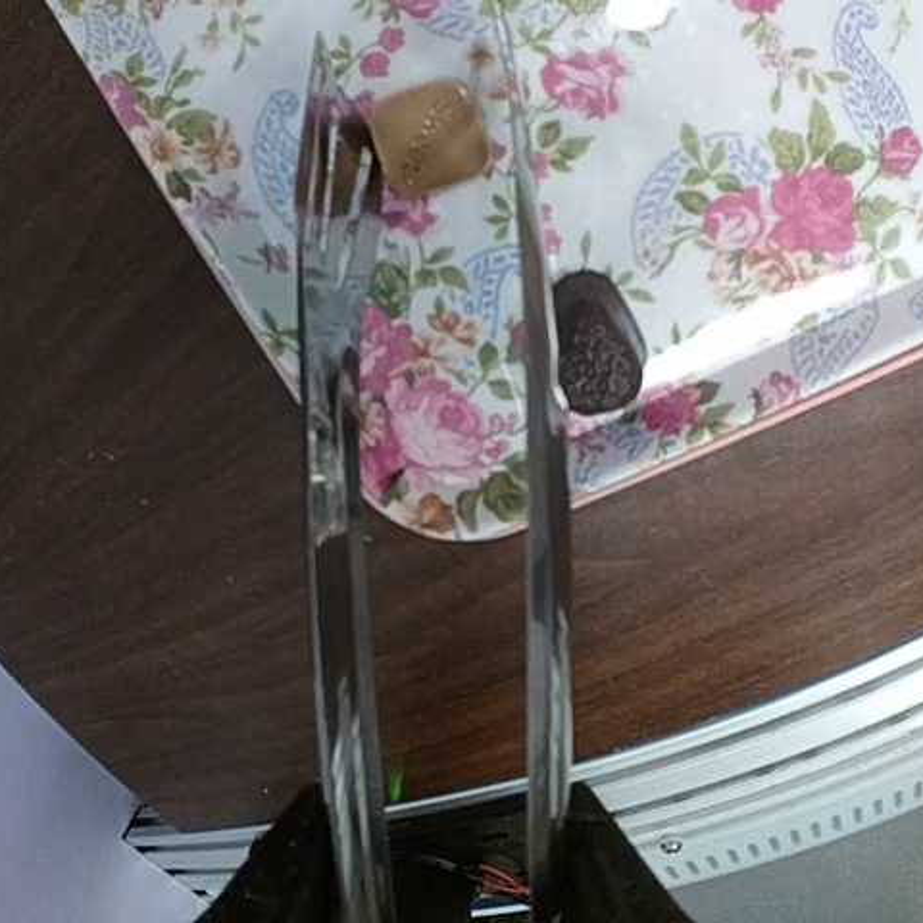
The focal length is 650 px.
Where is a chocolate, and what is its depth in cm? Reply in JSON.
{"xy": [602, 354], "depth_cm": 14.4}
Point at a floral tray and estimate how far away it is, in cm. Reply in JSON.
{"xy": [795, 181], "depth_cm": 13.0}
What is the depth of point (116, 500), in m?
0.218
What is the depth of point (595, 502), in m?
0.188
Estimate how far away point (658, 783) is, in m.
0.246
